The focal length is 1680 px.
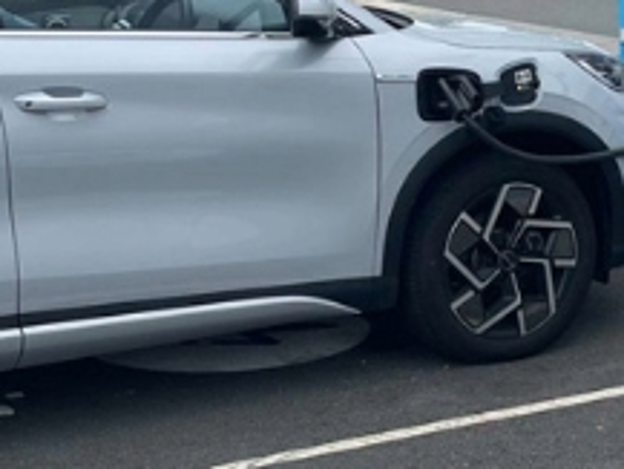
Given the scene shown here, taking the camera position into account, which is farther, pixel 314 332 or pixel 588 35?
pixel 588 35

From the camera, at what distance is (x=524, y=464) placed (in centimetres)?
476

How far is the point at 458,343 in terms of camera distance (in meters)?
5.57

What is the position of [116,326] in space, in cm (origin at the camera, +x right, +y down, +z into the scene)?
(-57, 27, 494)

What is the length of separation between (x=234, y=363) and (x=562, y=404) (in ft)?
3.96

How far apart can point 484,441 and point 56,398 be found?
1439mm

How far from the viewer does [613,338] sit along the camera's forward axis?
6.00 meters

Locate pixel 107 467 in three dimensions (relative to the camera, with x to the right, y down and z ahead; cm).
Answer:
(-58, 66, 485)

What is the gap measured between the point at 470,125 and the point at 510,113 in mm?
198

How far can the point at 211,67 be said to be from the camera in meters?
5.00

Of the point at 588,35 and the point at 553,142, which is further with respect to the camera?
the point at 588,35

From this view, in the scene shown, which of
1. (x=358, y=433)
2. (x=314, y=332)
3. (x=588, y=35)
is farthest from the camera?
(x=588, y=35)

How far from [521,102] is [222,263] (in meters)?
1.19

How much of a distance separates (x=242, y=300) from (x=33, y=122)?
0.88 m

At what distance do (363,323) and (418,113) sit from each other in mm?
1190

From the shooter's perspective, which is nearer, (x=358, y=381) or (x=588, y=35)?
(x=358, y=381)

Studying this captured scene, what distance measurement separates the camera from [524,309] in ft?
18.7

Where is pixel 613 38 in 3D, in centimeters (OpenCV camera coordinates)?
(292, -189, 1610)

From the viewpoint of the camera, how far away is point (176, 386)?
18.4ft

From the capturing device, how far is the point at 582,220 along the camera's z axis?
5.75 m

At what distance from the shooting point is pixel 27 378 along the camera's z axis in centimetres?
570

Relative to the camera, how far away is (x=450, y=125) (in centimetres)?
542

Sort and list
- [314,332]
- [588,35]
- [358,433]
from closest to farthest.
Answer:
[358,433] → [314,332] → [588,35]
